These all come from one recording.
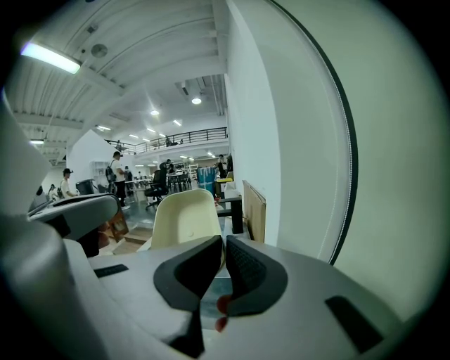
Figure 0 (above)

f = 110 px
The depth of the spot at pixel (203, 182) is 2930 mm.
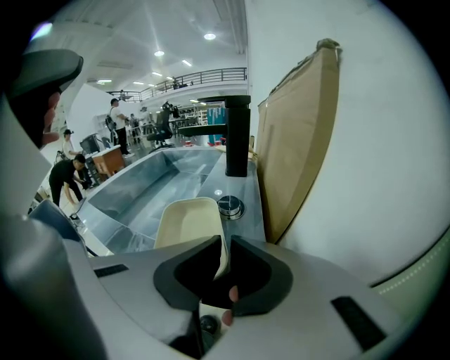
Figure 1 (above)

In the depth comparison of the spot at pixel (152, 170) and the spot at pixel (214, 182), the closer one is the spot at pixel (214, 182).
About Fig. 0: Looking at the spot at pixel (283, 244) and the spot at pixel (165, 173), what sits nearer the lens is the spot at pixel (283, 244).
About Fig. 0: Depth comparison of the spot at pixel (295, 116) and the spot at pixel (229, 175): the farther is the spot at pixel (229, 175).
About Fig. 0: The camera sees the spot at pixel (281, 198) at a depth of 217 mm.
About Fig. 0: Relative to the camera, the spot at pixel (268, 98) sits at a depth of 203 mm.
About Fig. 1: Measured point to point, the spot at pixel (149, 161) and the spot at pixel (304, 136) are 562 mm apart.
